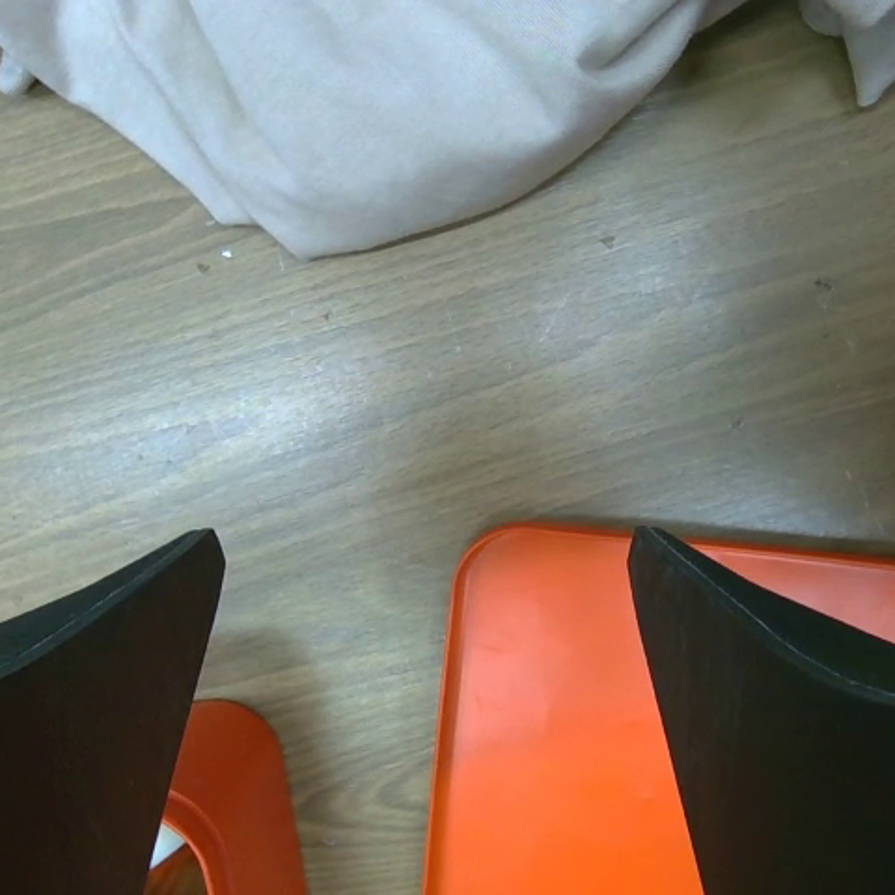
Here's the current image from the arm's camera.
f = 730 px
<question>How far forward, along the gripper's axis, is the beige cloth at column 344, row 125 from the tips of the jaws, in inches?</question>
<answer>4.4 in in the pointing direction.</answer>
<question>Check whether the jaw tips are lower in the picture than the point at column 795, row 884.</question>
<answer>No.</answer>
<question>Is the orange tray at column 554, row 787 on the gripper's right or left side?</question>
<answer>Right, that's it.</answer>
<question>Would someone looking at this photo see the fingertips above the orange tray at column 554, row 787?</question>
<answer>Yes.</answer>
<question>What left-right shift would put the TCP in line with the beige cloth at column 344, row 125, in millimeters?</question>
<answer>Approximately 22 mm to the left.</answer>
